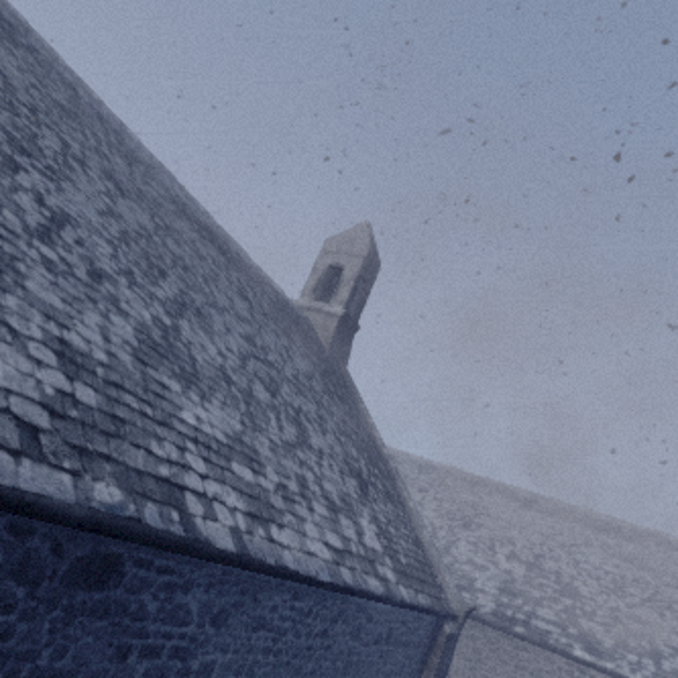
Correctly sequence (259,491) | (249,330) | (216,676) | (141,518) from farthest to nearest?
(249,330), (259,491), (216,676), (141,518)

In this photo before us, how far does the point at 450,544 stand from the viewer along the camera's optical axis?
1088 inches

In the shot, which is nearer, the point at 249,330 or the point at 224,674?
the point at 224,674

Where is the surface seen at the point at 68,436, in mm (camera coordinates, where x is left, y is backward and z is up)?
(2314, -5848, -855)

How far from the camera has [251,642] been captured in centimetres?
840

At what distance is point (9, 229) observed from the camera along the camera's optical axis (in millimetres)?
6877

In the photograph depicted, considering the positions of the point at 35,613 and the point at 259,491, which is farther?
the point at 259,491

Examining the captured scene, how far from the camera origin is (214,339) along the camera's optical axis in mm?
10805

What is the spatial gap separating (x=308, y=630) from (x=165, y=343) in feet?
15.5

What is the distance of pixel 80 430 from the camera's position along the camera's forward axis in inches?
239

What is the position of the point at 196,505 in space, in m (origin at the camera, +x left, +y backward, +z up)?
(1.52, -7.20, -1.82)

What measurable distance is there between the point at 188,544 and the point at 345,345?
13828 millimetres

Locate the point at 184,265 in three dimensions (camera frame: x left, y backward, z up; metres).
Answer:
(2.62, -11.54, 1.25)

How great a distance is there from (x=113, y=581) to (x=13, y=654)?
96 centimetres

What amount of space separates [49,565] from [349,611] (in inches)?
256

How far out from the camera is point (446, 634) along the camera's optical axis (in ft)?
49.8

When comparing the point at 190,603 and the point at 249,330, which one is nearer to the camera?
the point at 190,603

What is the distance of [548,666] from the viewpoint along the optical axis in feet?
73.2

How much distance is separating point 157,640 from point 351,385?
43.1ft

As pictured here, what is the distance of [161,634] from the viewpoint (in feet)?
22.6

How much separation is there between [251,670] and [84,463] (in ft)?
14.3

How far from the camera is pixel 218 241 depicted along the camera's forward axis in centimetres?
1515

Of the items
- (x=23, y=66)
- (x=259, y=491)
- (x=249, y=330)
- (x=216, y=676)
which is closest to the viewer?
(x=216, y=676)
